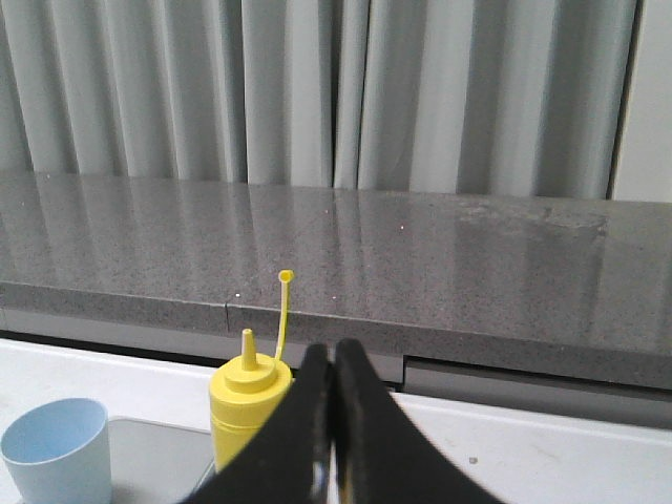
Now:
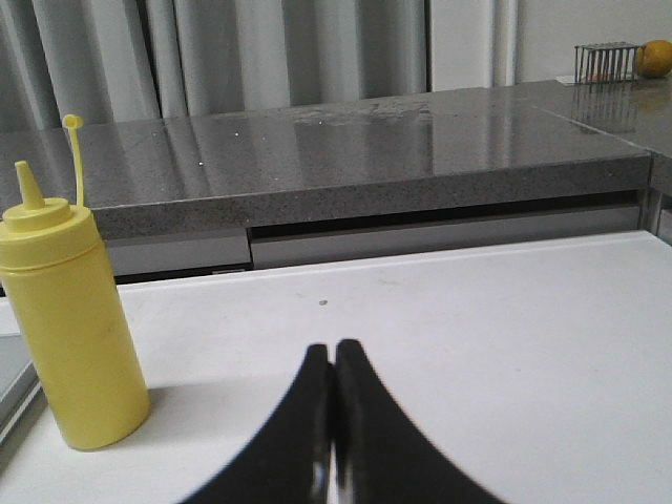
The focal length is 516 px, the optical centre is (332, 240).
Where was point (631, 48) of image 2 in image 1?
out of view
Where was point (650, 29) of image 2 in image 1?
out of view
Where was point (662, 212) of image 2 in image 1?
out of view
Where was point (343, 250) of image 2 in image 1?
[498, 395]
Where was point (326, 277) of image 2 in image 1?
[477, 424]
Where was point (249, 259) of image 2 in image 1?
[401, 380]
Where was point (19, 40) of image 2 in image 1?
[227, 106]
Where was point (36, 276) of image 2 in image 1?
[241, 435]
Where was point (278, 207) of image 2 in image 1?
[441, 343]
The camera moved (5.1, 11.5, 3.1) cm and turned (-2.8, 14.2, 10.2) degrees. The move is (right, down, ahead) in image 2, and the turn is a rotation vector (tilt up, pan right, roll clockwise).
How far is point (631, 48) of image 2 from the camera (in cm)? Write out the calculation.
Same point in image 1: out of view, so can't triangulate
Depth by eye ≈ 99.6 cm
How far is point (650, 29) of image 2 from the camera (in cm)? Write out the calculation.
Same point in image 1: out of view, so can't triangulate
Depth by eye ≈ 109.7 cm
